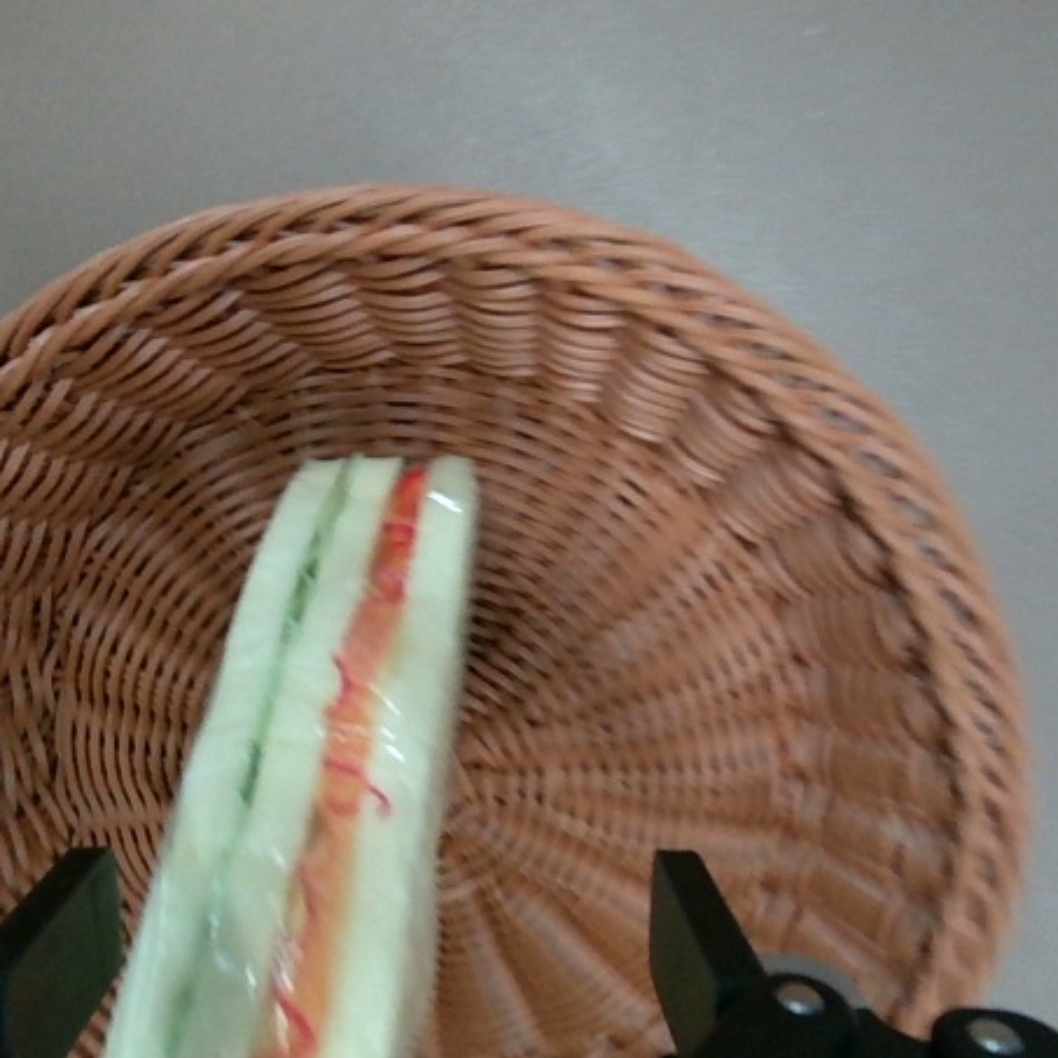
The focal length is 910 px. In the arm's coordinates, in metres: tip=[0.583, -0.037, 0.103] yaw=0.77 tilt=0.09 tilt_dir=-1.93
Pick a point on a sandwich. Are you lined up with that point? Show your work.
Sandwich: at (318, 795)
Going straight down, the gripper lands at: (400, 834)
Error right in the image ≈ -0.016 m
Error up in the image ≈ 0.007 m
Image right, in the arm's axes = (cos(yaw), sin(yaw)) = (cos(0.77), sin(0.77)) = (0.718, 0.696)
Image up, in the arm's axes = (-sin(yaw), cos(yaw)) = (-0.696, 0.718)
Move = error right · image right + error up · image up = -0.016 · (0.718, 0.696) + 0.007 · (-0.696, 0.718) = (-0.016, -0.006) m
New position = tip + move = (0.583, -0.037) + (-0.016, -0.006) = (0.567, -0.043) m
Distance to move = √((-0.016)² + (-0.006)²) = 0.017 m
Lined up (within 0.02 m)? 0.017 < 0.02, so yes
